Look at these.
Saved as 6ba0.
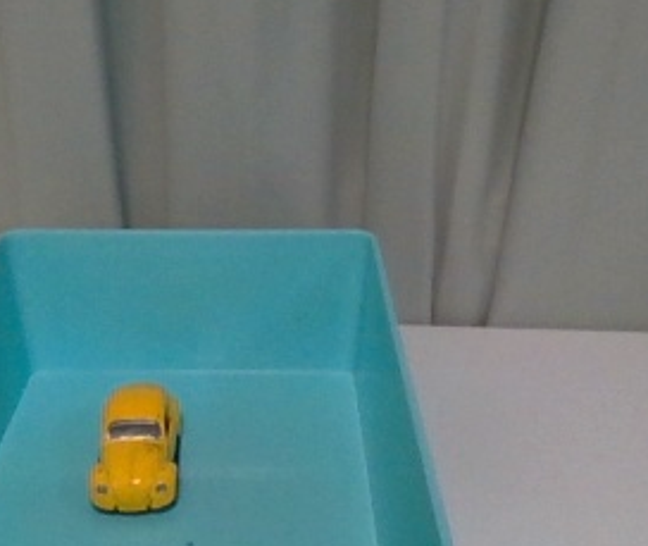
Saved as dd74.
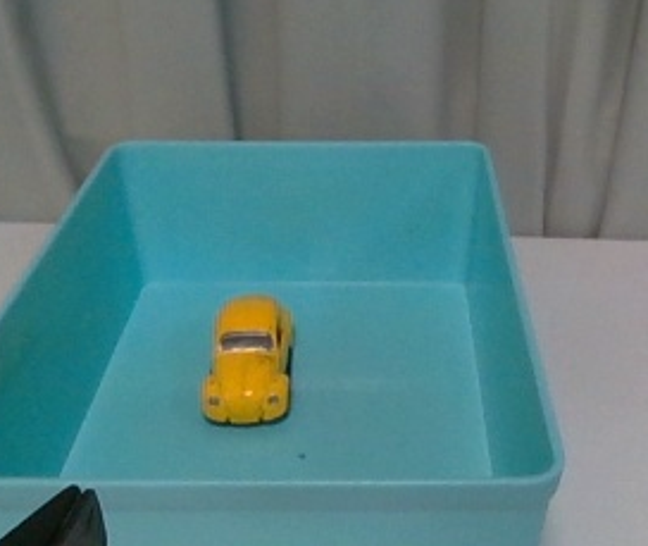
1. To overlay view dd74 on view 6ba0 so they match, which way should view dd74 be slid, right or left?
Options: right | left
left
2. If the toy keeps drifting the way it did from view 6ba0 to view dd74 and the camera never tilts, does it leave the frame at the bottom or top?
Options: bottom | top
top
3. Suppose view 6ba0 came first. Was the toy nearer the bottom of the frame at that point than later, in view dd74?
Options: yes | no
yes
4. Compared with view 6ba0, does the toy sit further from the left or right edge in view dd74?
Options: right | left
left
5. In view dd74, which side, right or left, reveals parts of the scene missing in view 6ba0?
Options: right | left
left
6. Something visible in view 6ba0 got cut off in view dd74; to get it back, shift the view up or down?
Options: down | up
up
